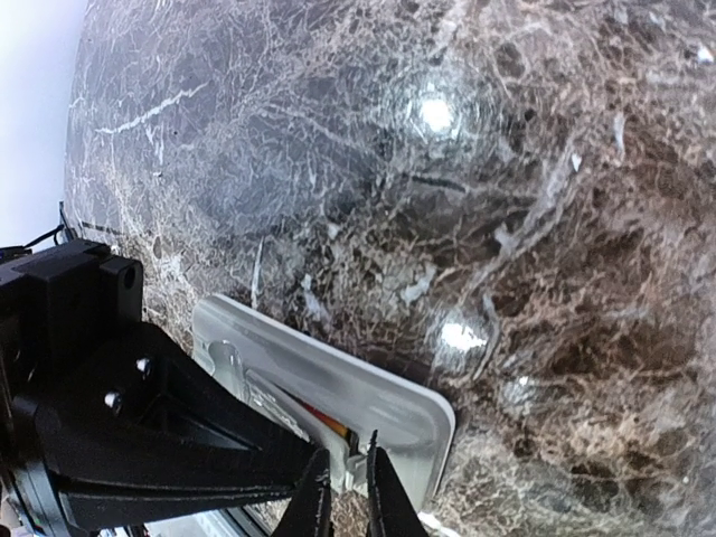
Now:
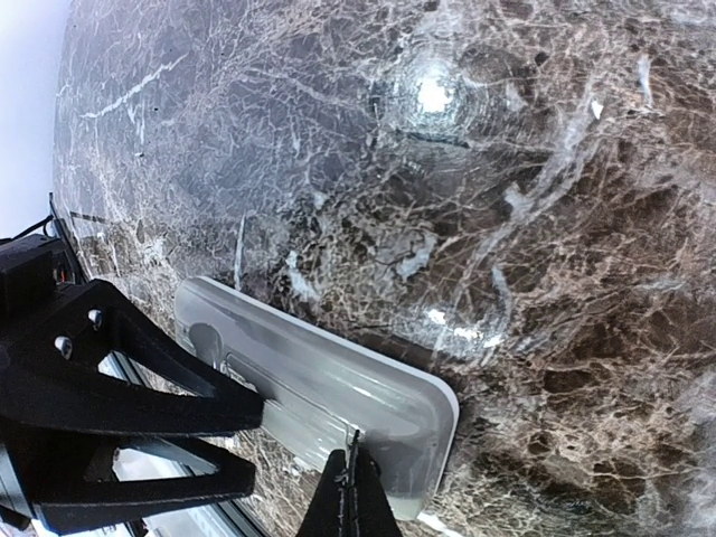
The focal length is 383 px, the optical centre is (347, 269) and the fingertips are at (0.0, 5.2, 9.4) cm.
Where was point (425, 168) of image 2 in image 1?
[427, 208]
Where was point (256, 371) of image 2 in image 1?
[274, 387]
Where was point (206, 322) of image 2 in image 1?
[226, 340]
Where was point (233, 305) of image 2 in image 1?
[253, 326]
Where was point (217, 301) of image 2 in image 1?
[238, 321]
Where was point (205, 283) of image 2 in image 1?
[225, 303]
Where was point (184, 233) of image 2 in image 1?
[202, 252]
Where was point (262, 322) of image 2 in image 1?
[280, 342]
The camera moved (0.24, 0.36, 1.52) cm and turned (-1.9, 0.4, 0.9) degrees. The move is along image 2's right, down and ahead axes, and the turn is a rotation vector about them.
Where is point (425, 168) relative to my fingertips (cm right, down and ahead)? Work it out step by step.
Match in image 1: (427, 208)
Lens distortion: small
Without the rotation = (427, 208) rotated by (1.9, -0.4, -0.9) degrees = (424, 194)
Parallax in y = 194 − 168 = 26 px
Pixels from centre = 194 − 269 = -75 px
Depth = (focal length × move down − pixels from centre × move ahead) ÷ parallax = (383 × 0.36 − (-75) × 1.52) ÷ 26 = (137.88 − (-114)) ÷ 26 = 251.88 ÷ 26 = 9.7 cm
Right of the camera = (x − centre x) × depth ÷ focal length = (425 − 347) × 9.7 ÷ 383 = 2.0 cm
Down from the camera = (y − centre y) × depth ÷ focal length = (168 − 269) × 9.7 ÷ 383 = -2.6 cm
Offset = (right, down, depth) − fingertips = (2.0, -2.6, 9.7) − (0.0, 5.2, 9.4) = (2.0, -7.8, 0.3) cm
Between the fingers? no
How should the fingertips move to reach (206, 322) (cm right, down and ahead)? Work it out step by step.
Match in image 1: (226, 340)
Lens distortion: small
Without the rotation = (226, 340) rotated by (1.9, -0.4, -0.9) degrees = (225, 329)
Parallax in x = 225 − 206 = 19 px
Pixels from centre = 225 − 347 = -122 px
Depth = (focal length × move right − pixels from centre × move ahead) ÷ parallax = (383 × 0.24 − (-122) × 1.52) ÷ 19 = (91.92 − (-185.44)) ÷ 19 = 277.36 ÷ 19 = 14.6 cm
Right of the camera ≈ -5.7 cm
Down from the camera ≈ 2.1 cm
Offset = (right, down, depth) − fingertips = (-5.7, 2.1, 14.6) − (0.0, 5.2, 9.4) = (-5.7, -3.1, 5.2) cm
Between the fingers? no
